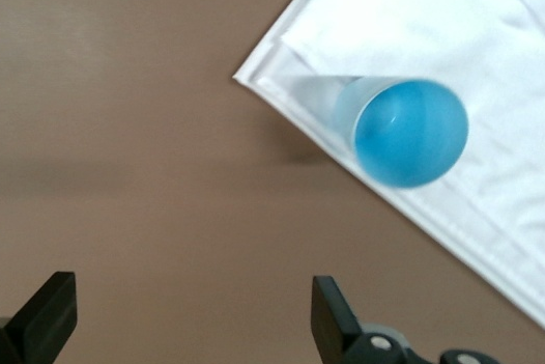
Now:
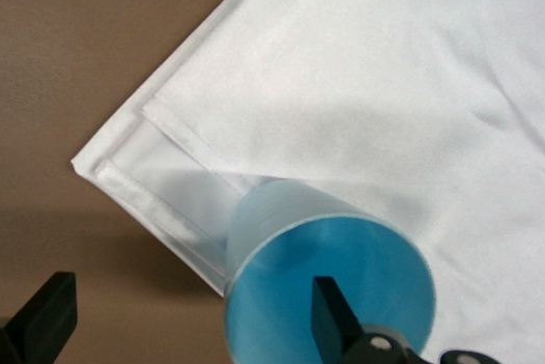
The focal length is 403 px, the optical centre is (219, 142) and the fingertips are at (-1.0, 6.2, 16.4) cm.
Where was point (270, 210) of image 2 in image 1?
[366, 88]
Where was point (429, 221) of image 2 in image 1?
[468, 99]
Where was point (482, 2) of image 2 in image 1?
out of view
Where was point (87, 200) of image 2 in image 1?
[240, 101]
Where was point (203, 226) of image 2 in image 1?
[317, 111]
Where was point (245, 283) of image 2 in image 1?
[357, 136]
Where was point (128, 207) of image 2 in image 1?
[272, 102]
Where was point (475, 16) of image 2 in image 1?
out of view
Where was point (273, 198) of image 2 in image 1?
[364, 84]
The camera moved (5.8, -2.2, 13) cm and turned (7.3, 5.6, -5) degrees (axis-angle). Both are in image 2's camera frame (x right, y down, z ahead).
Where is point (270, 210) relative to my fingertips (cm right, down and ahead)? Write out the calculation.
In image 1: (366, 88)
Lens distortion: small
Without the rotation = (366, 88) rotated by (-7.3, -5.6, 5) degrees = (324, 151)
Parallax in y = 151 - 210 = -59 px
Pixels from centre = 151 - 142 = 9 px
Depth = (focal length * move down - pixels from centre * move ahead) / parallax = (403 * (-2.2) - 9 * 13) / (-59) = (-886.6 - 117) / (-59) = -1003.6 / (-59) = 17.0 cm
Right of the camera = (x - centre x) * depth / focal length = (270 - 219) * 17.0 / 403 = 2.2 cm
Down from the camera = (y - centre y) * depth / focal length = (210 - 142) * 17.0 / 403 = 2.9 cm
Offset = (right, down, depth) - fingertips = (2.2, 2.9, 17.0) - (-1.0, 6.2, 16.4) = (3.2, -3.3, 0.6) cm
Between the fingers? no
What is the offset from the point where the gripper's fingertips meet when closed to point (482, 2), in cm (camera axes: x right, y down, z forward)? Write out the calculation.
In image 1: out of view, so can't triangulate
Estimated depth ~ 22.5 cm
Right of the camera = (x - centre x) * depth / focal length = (482 - 219) * 22.5 / 403 = 14.7 cm
Down from the camera = (y - centre y) * depth / focal length = (2 - 142) * 22.5 / 403 = -7.8 cm
Offset = (right, down, depth) - fingertips = (14.7, -7.8, 22.5) - (-1.0, 6.2, 16.4) = (15.7, -14.0, 6.1) cm
Between the fingers? no
